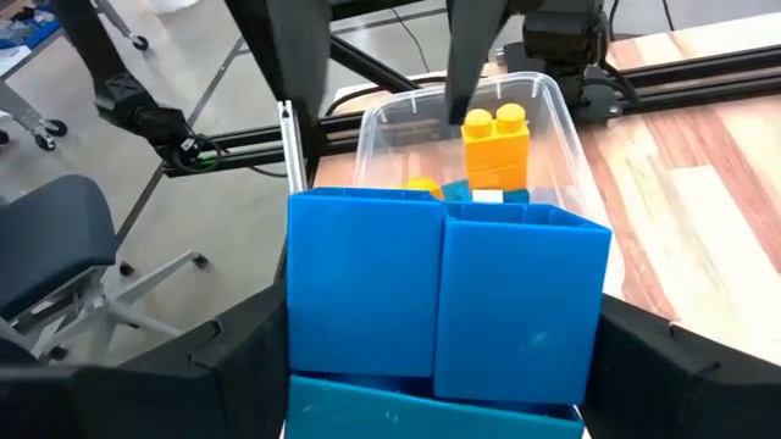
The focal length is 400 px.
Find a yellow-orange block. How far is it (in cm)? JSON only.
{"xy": [494, 138], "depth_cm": 39.6}
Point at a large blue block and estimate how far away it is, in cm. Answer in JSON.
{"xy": [337, 410], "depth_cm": 8.1}
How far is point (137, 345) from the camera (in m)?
1.470
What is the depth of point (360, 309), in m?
0.080
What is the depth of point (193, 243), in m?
1.787
